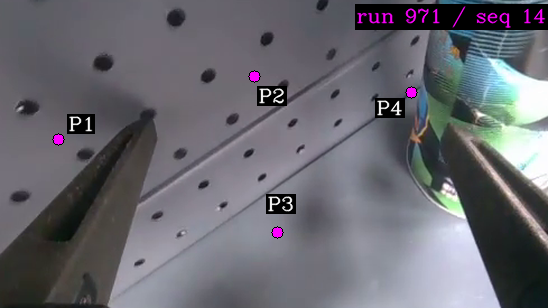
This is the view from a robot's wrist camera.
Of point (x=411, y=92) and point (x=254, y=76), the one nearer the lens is point (x=254, y=76).
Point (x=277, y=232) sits 7.4 inches from the camera.
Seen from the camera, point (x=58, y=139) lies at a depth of 4.4 inches.
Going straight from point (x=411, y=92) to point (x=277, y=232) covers 4.3 inches.
